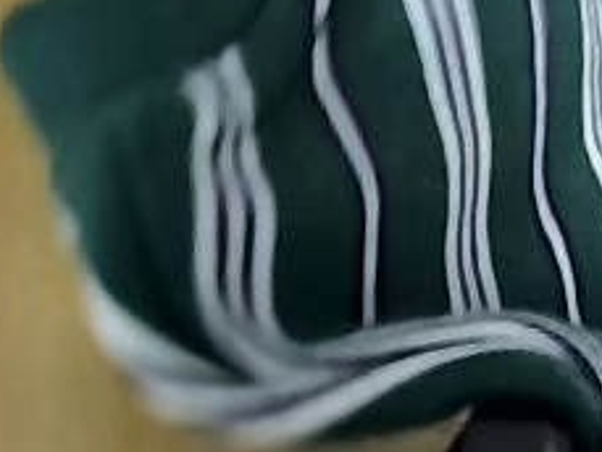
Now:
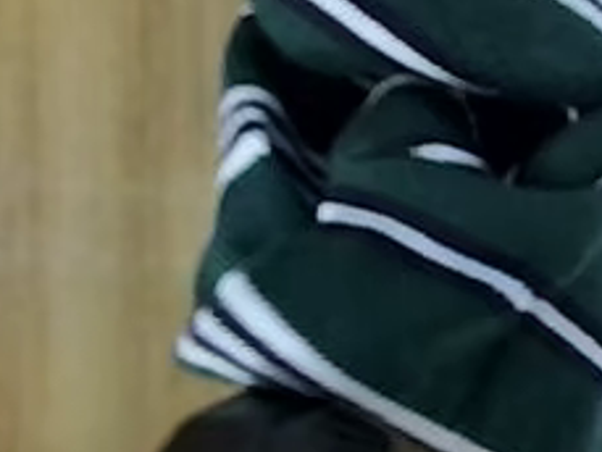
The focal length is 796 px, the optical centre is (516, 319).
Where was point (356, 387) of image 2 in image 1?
moved
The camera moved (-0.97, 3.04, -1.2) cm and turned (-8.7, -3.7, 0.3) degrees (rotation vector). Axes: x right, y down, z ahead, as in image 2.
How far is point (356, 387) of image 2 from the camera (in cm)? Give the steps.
In image 1: it moved, so can't triangulate
Estimated depth ≈ 8.2 cm
